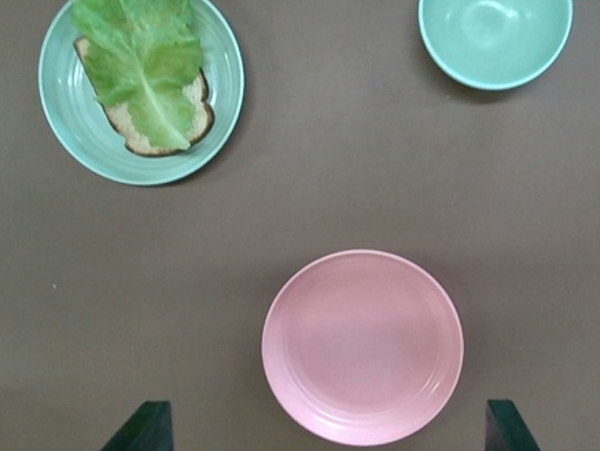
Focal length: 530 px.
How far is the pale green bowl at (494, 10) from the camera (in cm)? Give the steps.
Actual span: about 13.6 cm
Opposite edges: (418, 11), (573, 11)
Span in pixels = 573 - 418 = 155 px
Distance = focal length * actual span / span in pixels = 530 * 13.6 / 155 = 46.5 cm
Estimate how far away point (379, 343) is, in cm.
54.7
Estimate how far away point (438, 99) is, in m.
0.53
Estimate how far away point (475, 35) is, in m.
0.51
